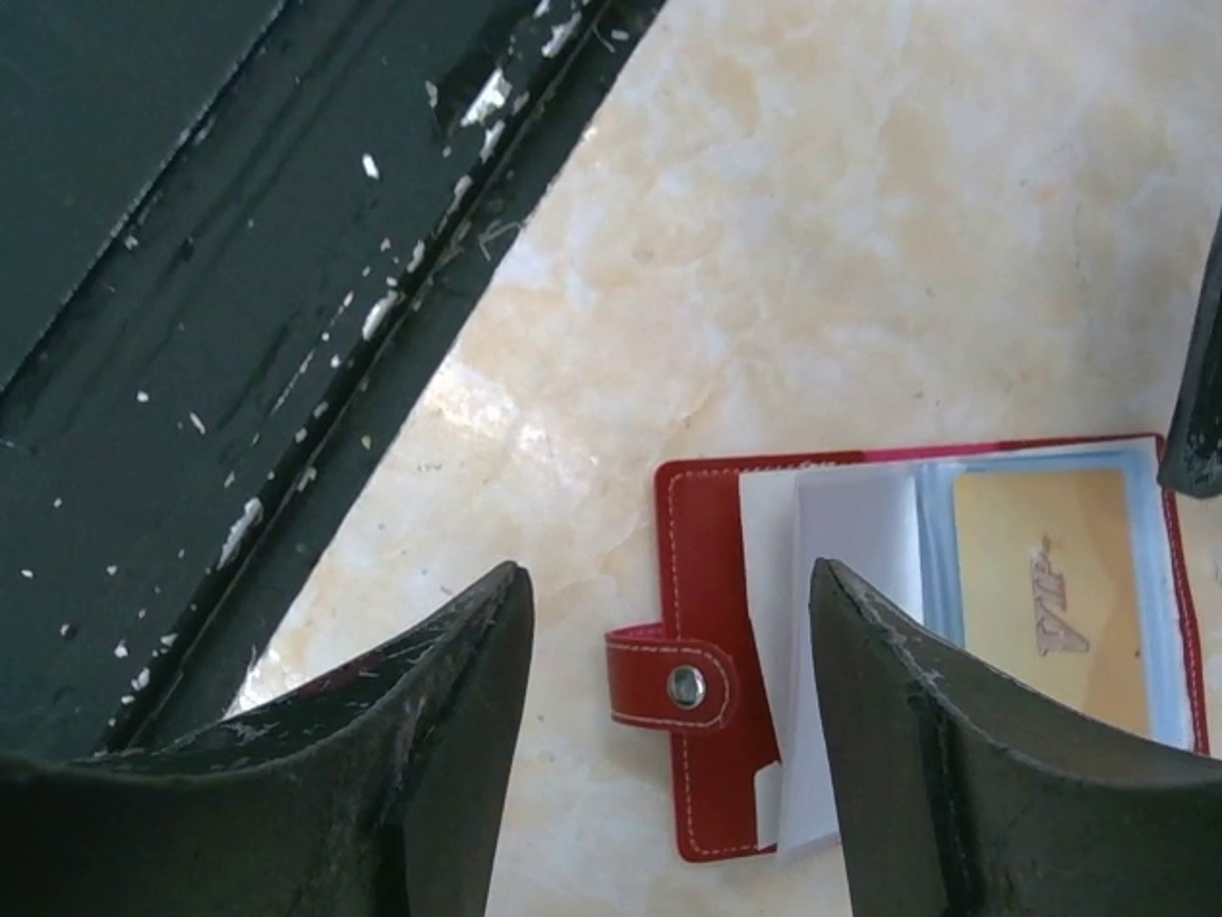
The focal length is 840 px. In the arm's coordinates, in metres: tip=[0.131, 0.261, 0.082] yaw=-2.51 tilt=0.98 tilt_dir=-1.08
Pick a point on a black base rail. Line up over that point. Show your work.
Black base rail: pixel (105, 291)
Spot straight below the gripper: (616, 573)
Gap right in the picture ≈ -0.125 m
Gap up in the picture ≈ 0.068 m
Picture right, in the arm's axes = (cos(yaw), sin(yaw)) = (cos(-2.51), sin(-2.51)) = (-0.807, -0.590)
Picture up, in the arm's axes = (-sin(yaw), cos(yaw)) = (0.590, -0.807)
Move = gap right × picture right + gap up × picture up = -0.125 × (-0.807, -0.590) + 0.068 × (0.590, -0.807) = (0.141, 0.019) m
Goal = tip + move = (0.131, 0.261) + (0.141, 0.019) = (0.272, 0.280) m
Length of the move = √(0.141² + 0.019²) = 0.142 m
Lined up before moving (within 0.02 m)? 0.142 ≥ 0.02, so no
